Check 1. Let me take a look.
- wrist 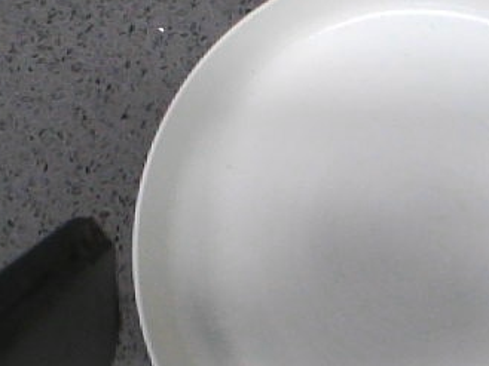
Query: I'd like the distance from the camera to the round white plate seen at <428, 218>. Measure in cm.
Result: about 24.3 cm
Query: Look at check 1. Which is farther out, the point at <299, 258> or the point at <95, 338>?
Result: the point at <299, 258>
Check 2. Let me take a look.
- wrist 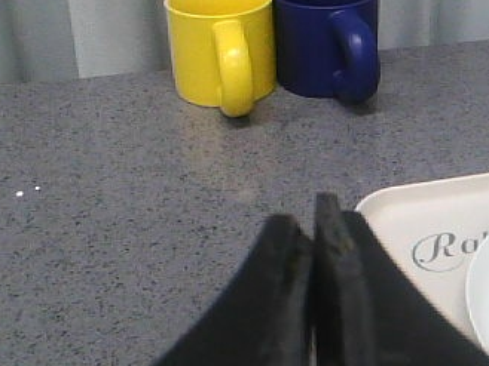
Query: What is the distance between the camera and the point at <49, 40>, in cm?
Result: about 68.8 cm
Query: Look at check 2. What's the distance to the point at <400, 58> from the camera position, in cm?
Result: about 65.7 cm
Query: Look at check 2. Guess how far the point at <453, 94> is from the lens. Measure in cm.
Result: about 58.8 cm
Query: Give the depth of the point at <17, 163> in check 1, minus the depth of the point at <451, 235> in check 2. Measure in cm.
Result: -16.3 cm
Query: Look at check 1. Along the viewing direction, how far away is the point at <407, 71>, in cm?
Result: about 25.5 cm
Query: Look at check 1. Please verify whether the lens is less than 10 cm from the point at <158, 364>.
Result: no
